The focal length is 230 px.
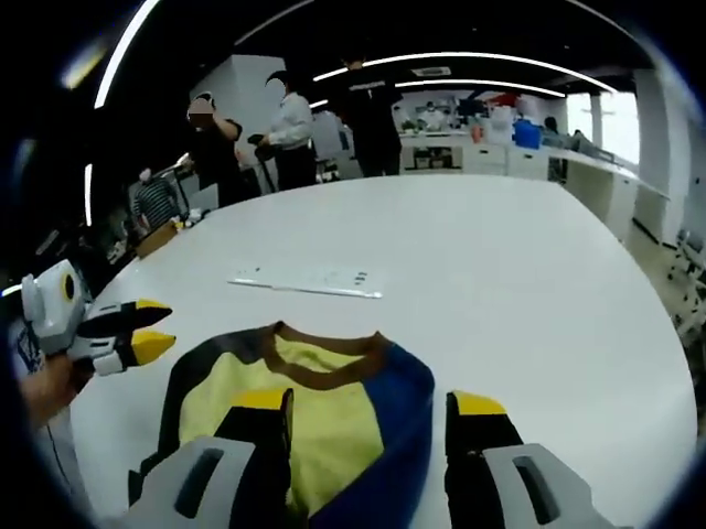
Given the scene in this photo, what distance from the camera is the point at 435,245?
1.107ft

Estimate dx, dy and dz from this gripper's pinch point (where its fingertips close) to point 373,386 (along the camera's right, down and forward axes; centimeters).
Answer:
(-0.4, 2.9, 4.9)

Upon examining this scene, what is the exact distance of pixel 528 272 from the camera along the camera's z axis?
24.8 cm

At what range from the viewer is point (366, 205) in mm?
527

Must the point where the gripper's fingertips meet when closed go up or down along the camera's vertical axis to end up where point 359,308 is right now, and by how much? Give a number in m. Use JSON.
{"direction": "up", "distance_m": 0.027}

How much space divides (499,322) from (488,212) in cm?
28.3

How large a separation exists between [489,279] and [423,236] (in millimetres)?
142

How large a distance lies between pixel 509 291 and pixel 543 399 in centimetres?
13.4

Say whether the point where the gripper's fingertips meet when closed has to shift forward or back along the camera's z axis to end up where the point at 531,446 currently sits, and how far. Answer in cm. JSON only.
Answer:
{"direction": "back", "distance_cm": 7.9}

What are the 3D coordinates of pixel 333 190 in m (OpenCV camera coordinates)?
(-0.101, -0.304, 0.720)

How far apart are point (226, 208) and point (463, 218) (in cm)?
112.1

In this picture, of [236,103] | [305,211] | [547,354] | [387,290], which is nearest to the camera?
[547,354]

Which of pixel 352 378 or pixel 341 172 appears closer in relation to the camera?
pixel 352 378

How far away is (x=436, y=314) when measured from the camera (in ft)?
0.764

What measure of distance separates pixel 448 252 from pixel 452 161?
443.5 cm

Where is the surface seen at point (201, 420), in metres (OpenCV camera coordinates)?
(-0.148, 0.125, 0.146)

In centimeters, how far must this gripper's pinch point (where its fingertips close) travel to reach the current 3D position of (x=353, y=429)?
6.2

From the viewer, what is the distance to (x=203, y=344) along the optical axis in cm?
21.2

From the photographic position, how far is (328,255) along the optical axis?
0.375m

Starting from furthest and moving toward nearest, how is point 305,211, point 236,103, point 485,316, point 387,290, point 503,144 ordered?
1. point 236,103
2. point 503,144
3. point 305,211
4. point 387,290
5. point 485,316

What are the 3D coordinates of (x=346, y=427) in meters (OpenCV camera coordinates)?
(-0.013, 0.109, 0.153)

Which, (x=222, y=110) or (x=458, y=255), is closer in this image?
(x=458, y=255)

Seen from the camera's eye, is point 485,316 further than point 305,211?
No

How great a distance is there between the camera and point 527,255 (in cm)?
27.4

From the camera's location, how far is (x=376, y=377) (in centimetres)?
18.2

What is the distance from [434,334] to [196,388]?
0.246 m

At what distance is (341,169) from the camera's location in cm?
212.5
